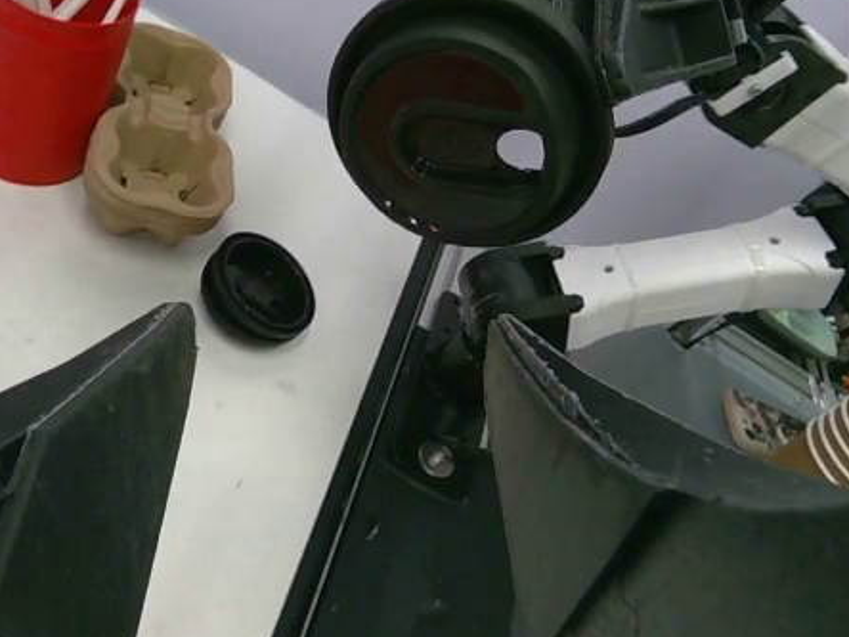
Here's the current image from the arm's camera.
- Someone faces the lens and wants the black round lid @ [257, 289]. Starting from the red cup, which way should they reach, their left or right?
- left
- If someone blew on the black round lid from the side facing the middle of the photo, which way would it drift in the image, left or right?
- left
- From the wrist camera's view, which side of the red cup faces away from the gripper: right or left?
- left
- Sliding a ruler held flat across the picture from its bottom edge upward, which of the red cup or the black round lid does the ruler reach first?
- the black round lid
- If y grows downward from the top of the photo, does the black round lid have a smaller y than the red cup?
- no
